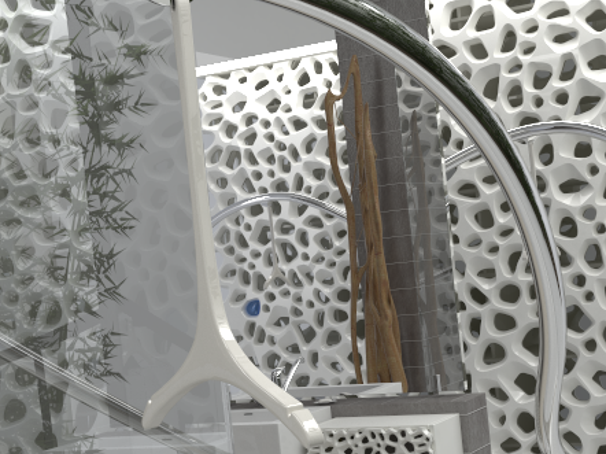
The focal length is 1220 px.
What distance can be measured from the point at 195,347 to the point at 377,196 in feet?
9.59

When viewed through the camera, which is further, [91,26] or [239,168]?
[239,168]

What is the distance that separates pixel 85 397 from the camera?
2.39 metres

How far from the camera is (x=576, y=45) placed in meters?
6.36

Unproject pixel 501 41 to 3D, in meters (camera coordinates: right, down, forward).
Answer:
(1.07, -1.00, 6.58)

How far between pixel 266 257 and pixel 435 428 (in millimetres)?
1051

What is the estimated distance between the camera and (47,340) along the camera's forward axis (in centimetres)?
231

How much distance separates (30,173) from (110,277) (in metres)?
0.30

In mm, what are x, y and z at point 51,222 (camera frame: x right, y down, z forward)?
(-486, -8, 2354)

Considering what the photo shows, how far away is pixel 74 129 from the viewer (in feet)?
8.04

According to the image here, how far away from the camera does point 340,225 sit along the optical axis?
4.51 meters

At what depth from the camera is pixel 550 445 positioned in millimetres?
3094

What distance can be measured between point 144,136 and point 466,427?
1966 mm

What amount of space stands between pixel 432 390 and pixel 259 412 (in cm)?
65

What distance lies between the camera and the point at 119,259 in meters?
2.53

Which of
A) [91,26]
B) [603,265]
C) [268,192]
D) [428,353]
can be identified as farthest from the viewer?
[603,265]

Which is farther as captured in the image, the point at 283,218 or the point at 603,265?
the point at 603,265

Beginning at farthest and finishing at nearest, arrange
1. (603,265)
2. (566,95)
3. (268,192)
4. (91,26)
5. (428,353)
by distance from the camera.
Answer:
(566,95) → (603,265) → (268,192) → (428,353) → (91,26)

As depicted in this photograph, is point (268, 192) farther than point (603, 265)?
No

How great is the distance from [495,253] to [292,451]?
9.17ft

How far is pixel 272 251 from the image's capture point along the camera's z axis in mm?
4654

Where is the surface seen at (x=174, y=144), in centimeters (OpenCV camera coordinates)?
(-29, -19, 276)

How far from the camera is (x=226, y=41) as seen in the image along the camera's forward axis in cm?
473
